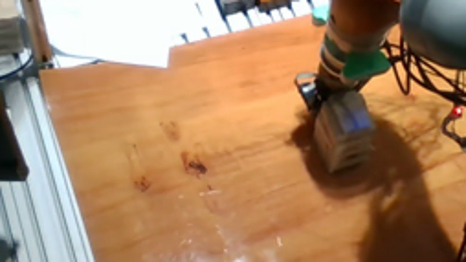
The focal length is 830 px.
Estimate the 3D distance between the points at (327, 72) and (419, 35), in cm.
36.9
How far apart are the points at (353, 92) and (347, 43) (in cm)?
23.1
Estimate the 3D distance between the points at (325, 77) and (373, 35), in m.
0.175
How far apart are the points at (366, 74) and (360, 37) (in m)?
0.220
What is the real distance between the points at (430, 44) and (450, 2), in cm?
5.9
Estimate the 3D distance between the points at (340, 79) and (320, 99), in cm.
9.9
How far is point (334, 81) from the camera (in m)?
1.392
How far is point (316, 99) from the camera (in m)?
1.483
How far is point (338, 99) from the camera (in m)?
1.513
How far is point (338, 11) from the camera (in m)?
1.217
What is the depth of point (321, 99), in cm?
146.9
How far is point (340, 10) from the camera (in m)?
1.208
